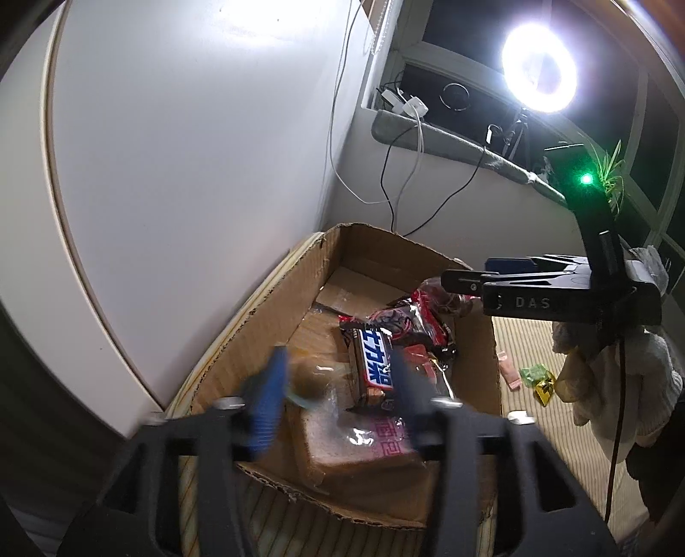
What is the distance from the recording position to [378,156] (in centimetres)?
57.8

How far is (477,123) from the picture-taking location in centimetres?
116.7

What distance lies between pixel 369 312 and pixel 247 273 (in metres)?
0.14

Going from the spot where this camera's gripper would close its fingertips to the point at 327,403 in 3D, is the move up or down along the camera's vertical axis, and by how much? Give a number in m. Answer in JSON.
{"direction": "down", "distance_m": 0.036}

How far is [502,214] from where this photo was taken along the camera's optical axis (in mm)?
579

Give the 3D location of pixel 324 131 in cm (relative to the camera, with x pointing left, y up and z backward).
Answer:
(2.1, 24.8, -37.6)

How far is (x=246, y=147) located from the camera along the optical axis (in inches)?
7.37

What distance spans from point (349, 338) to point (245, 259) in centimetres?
15.3

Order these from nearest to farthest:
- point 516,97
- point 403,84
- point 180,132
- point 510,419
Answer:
point 510,419 → point 180,132 → point 516,97 → point 403,84

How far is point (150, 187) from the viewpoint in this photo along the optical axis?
4.15 inches

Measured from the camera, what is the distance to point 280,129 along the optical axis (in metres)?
0.23

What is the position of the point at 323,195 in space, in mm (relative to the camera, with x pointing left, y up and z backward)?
(30, 194, -550)

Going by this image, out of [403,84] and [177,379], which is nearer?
[177,379]

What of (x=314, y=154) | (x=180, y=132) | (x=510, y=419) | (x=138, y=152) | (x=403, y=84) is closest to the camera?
(x=510, y=419)

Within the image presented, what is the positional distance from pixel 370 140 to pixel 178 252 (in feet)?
1.81

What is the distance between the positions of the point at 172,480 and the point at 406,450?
12.5cm

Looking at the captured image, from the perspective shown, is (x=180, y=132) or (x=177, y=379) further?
(x=177, y=379)

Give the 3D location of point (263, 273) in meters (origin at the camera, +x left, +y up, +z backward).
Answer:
(0.098, 0.016, -0.341)

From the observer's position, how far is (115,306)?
3.99 inches

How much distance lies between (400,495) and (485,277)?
0.16 meters

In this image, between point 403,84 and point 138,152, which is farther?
point 403,84

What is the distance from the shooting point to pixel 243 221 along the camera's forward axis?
23.7cm

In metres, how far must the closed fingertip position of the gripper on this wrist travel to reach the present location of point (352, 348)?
0.04

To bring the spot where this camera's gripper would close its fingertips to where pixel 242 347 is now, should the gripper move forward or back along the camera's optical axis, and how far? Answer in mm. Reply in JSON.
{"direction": "forward", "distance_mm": 21}

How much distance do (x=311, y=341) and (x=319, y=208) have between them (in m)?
0.39

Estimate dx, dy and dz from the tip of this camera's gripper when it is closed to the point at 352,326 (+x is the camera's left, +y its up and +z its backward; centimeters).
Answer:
(-1.2, 0.4, -6.1)

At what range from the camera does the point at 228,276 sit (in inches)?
9.48
